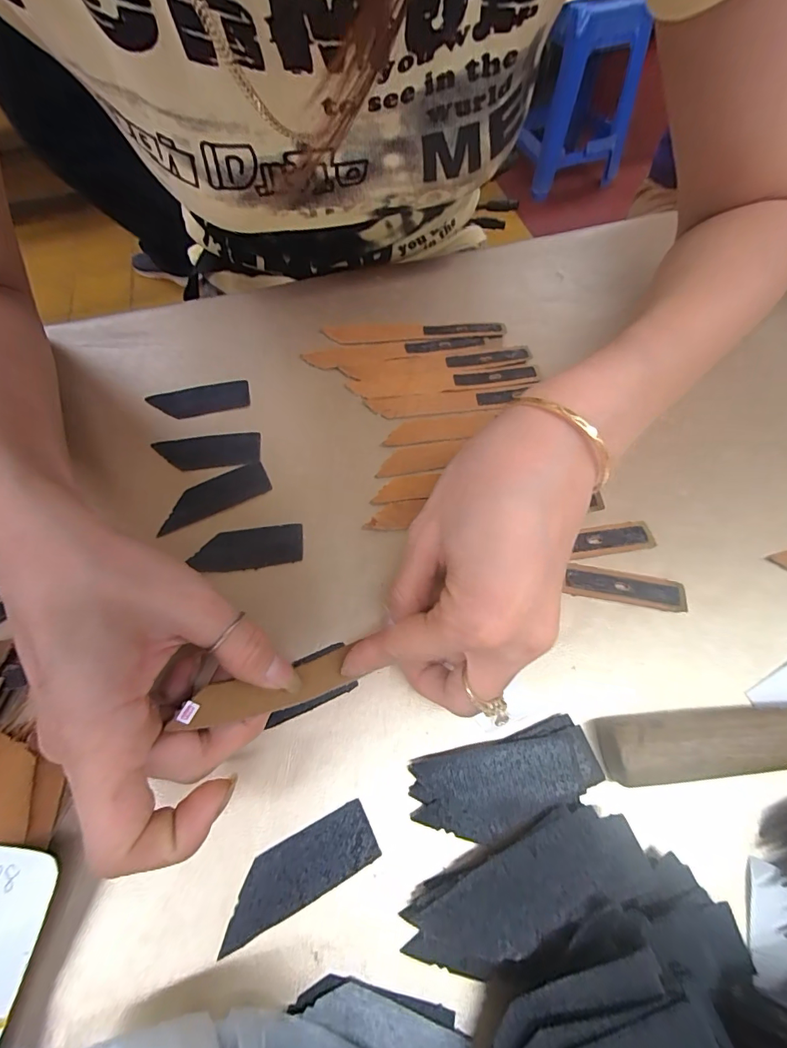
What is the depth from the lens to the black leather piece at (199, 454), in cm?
26.7
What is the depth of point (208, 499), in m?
0.251
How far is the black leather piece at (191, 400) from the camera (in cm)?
28.7
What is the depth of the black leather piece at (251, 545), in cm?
23.8
